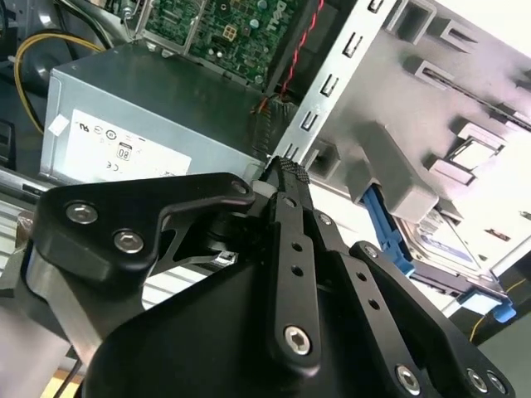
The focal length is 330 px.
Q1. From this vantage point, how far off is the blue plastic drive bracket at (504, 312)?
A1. ~27.6 cm

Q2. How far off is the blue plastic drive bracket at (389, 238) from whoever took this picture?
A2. ~28.9 cm

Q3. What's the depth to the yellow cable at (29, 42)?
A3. ~27.8 cm

